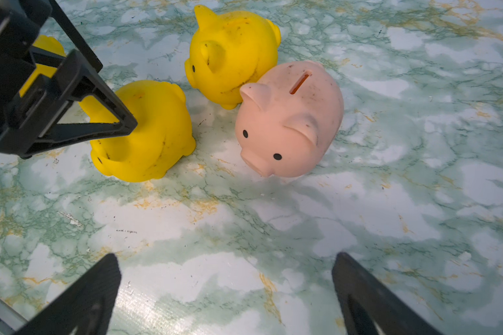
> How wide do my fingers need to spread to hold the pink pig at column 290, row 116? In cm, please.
About 9.8 cm.
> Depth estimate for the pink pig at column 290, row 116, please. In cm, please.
Close to 18.8 cm.
